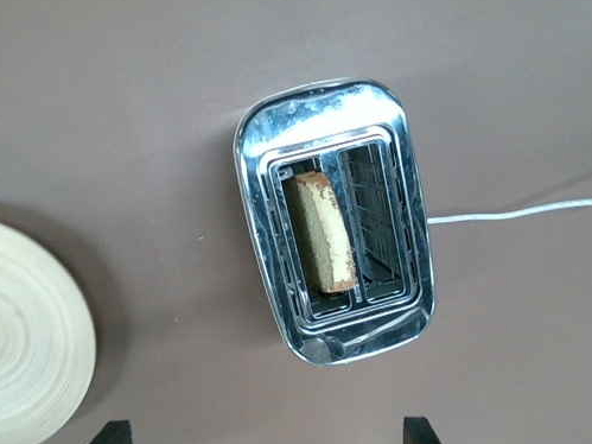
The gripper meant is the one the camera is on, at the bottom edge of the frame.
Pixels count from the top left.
finger-to-bread near (322, 234) gap ... 21.8 centimeters
